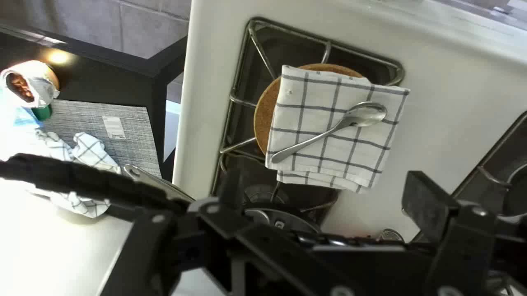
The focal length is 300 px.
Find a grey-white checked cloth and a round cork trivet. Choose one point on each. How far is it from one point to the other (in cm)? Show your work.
Grey-white checked cloth: pixel (341, 163), depth ≈ 42.0 cm
Round cork trivet: pixel (266, 104), depth ≈ 40.7 cm
Offset across the image ≈ 13.1 cm
Depth offset = 42.0 - 40.7 = 1.3 cm
Straight-line distance = √(offset across the image² + depth offset²) = √(13.1² + 1.3²) = 13.2 cm
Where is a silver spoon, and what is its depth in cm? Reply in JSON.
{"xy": [367, 113], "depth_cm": 35.6}
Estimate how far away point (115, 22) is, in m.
1.37
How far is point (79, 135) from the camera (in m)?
0.78
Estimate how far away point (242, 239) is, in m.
0.09
